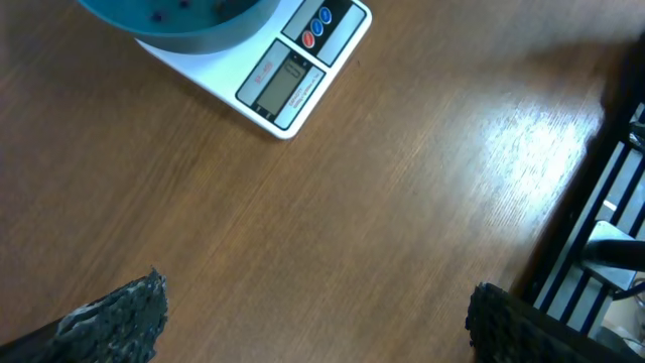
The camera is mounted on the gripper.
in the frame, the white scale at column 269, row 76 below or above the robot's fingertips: Above.
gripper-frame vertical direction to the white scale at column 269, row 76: Up.
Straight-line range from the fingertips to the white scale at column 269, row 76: 24.3 cm.
